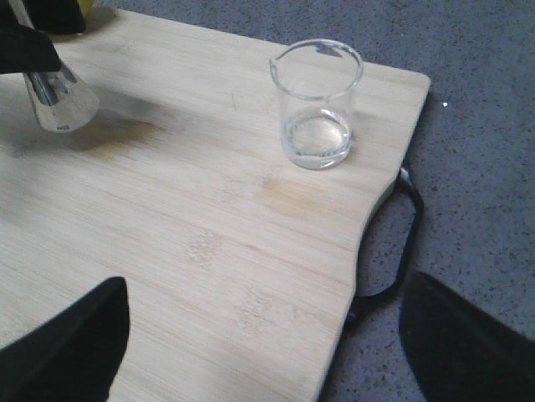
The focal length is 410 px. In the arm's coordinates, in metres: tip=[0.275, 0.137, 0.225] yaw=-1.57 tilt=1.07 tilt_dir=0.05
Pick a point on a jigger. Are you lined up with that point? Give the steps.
Jigger: at (63, 102)
Going straight down, the gripper lands at: (291, 388)
Gap right in the image ≈ -0.127 m
Gap up in the image ≈ 0.156 m
Image right, in the arm's axes = (cos(yaw), sin(yaw)) = (cos(-1.57), sin(-1.57)) = (0.001, -1.000)
Image up, in the arm's axes = (-sin(yaw), cos(yaw)) = (1.000, 0.001)
Move = gap right × image right + gap up × image up = -0.127 × (0.001, -1.000) + 0.156 × (1.000, 0.001) = (0.156, 0.127) m
Target = tip + move = (0.275, 0.137) + (0.156, 0.127) = (0.431, 0.264) m
Distance to move = √(0.156² + 0.127²) = 0.201 m
Lined up (within 0.02 m)? 0.201 ≥ 0.02, so no
